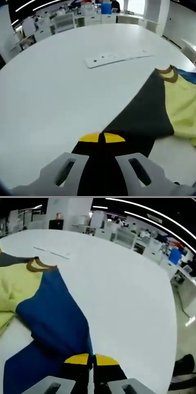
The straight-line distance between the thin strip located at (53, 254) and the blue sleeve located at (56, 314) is 0.32 meters.
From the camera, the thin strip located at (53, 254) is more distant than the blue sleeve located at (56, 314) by 0.21 meters.
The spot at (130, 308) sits 0.23 meters from the camera.
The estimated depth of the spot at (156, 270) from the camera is 0.54 meters.
